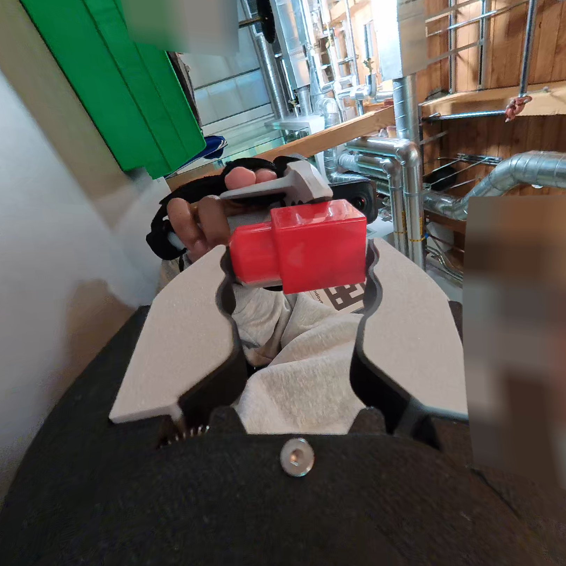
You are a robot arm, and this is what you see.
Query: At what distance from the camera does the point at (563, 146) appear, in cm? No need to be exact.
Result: Around 207 cm
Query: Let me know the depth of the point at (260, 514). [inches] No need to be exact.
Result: Around 2 in
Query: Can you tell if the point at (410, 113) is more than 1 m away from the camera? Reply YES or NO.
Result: YES
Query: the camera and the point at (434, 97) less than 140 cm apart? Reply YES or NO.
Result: NO
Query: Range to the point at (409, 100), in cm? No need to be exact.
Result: Around 241 cm
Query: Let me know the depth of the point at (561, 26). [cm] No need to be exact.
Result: Around 176 cm
